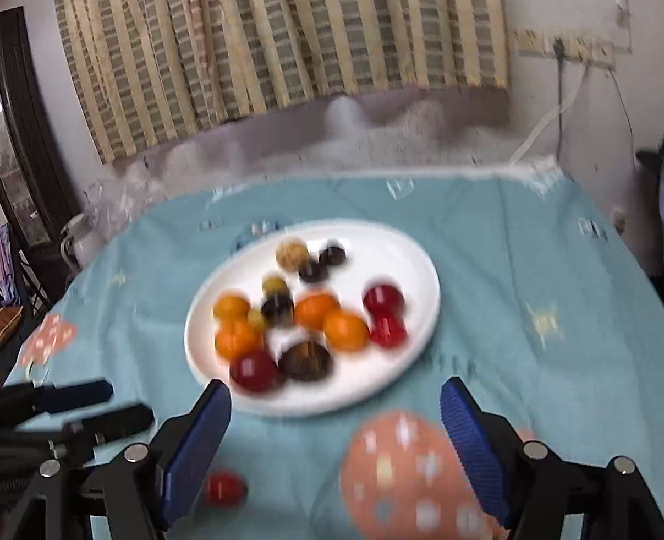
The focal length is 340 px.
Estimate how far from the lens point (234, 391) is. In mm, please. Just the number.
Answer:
259
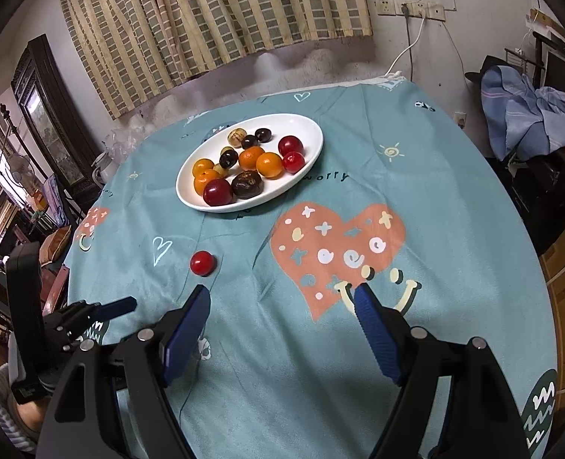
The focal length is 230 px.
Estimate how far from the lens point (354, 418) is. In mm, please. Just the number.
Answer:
132
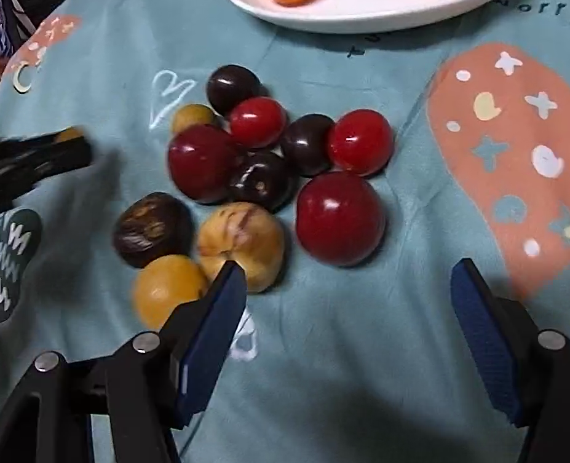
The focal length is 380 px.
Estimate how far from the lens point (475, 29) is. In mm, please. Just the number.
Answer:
185
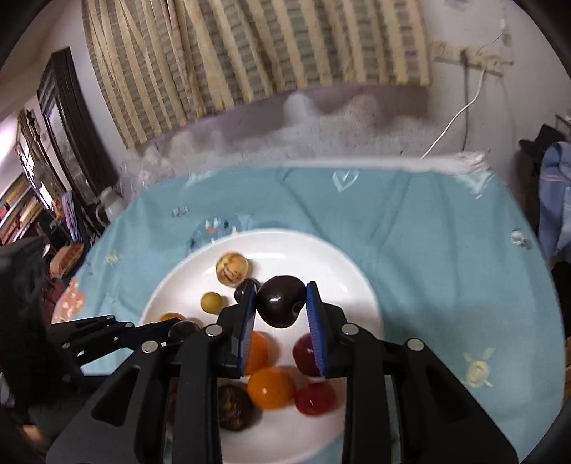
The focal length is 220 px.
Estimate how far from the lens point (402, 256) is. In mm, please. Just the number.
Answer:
212
